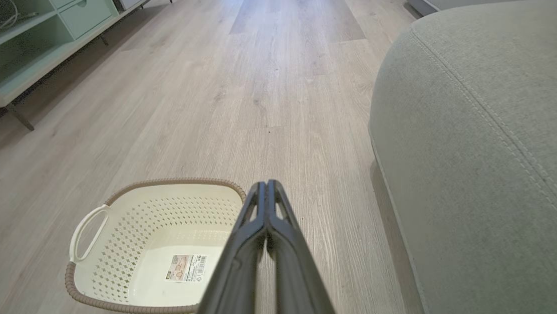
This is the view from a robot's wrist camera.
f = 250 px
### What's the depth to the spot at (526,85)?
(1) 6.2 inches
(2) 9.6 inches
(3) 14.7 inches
2

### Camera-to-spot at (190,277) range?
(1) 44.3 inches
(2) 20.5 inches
2

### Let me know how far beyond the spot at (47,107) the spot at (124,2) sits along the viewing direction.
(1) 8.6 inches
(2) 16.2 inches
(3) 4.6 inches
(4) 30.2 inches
2

